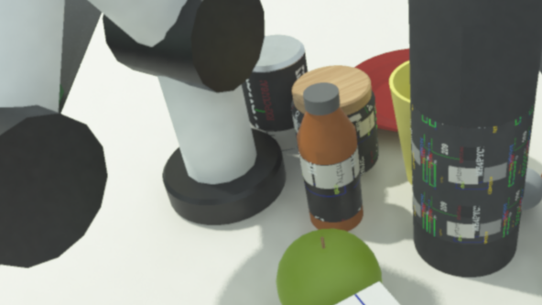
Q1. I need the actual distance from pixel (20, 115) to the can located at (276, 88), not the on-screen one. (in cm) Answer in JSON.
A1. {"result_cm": 32.4}

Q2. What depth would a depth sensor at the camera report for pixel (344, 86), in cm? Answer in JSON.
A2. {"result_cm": 59.6}

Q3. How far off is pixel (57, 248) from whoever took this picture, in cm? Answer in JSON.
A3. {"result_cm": 38.7}

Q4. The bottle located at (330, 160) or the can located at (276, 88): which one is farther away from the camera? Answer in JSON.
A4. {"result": "can"}

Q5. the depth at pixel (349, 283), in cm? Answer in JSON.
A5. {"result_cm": 44.4}

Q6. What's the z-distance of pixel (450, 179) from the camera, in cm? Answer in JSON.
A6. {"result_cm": 45.2}

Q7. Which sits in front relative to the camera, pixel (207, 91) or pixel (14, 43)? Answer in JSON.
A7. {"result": "pixel (14, 43)"}

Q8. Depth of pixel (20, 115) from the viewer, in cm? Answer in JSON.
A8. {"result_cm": 34.8}

